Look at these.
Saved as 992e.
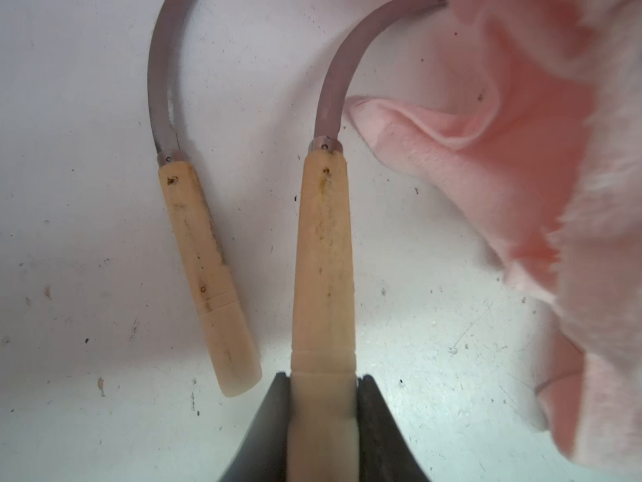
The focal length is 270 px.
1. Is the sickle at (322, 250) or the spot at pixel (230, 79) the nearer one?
the sickle at (322, 250)
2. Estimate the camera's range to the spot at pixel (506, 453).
about 6.6 inches
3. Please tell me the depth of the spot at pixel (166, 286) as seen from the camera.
about 6.6 inches
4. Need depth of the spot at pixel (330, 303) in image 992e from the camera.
about 4.2 inches
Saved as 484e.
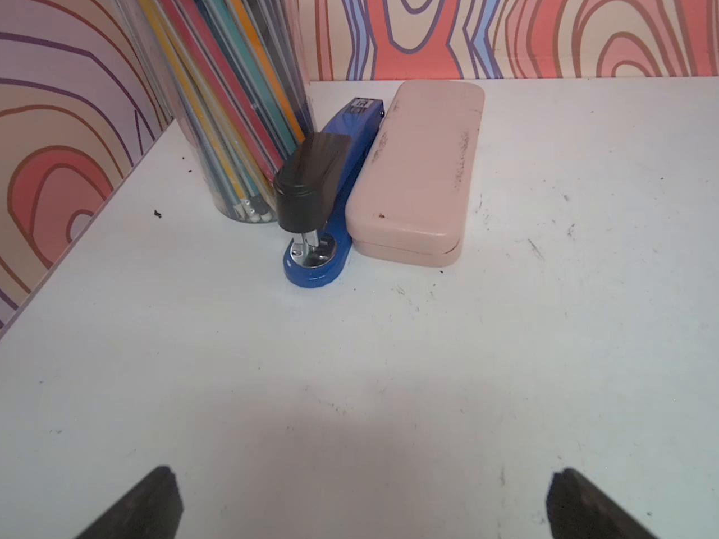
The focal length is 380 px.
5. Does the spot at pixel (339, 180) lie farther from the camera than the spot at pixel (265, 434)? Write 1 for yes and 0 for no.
1
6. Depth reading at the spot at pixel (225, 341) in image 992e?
about 5.7 inches
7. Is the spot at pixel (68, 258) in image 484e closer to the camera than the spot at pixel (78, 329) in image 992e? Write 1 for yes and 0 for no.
0
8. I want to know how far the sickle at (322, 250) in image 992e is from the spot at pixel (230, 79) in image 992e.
about 5.3 inches
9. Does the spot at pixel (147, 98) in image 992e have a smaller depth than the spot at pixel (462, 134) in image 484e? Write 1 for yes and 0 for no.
1
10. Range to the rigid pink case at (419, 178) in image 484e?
about 9.0 inches
